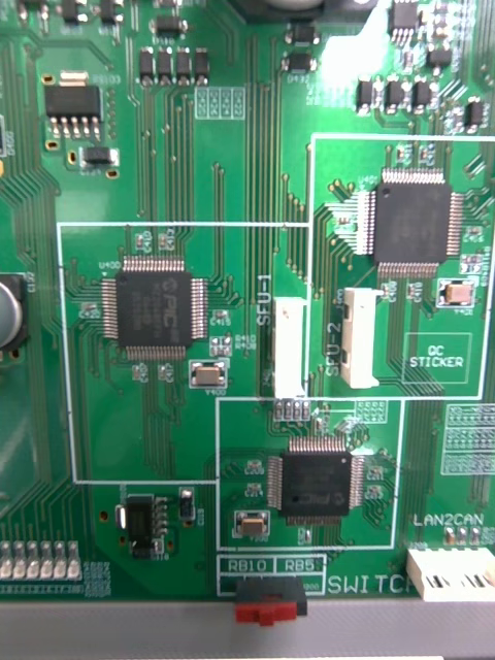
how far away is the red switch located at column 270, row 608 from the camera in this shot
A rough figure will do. 5 cm.
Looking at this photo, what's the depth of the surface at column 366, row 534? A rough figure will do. 6 cm.
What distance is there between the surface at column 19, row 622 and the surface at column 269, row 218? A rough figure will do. 7 cm.
